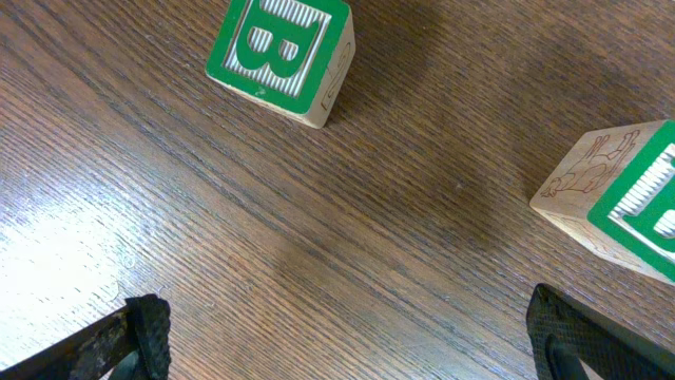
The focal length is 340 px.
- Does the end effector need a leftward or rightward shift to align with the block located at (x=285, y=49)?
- Hmm, left.
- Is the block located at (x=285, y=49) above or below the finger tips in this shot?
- In the shot, the block located at (x=285, y=49) is above the finger tips.
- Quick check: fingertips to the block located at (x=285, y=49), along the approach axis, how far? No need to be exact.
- Roughly 1 in.
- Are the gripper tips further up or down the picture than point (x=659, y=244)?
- The gripper tips are further down in the picture.
